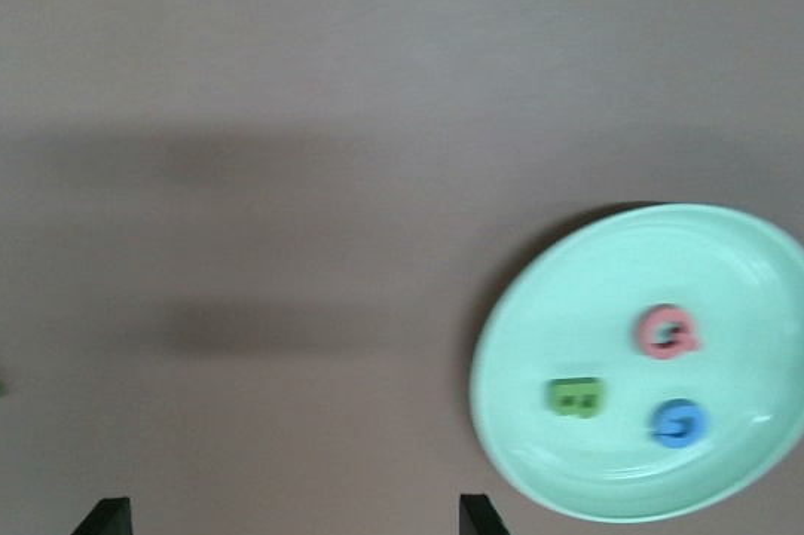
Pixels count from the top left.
<question>Someone sees this photo directly on a screen. Which half, left or right, should they look at to find the pink letter located at x=668, y=332? Format: JSON</question>
<answer>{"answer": "right"}</answer>
<question>If this image loads line by line from the bottom up, which of the blue letter located at x=676, y=421 or the pink letter located at x=668, y=332 appears on screen first? Format: JSON</question>
<answer>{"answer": "the blue letter"}</answer>
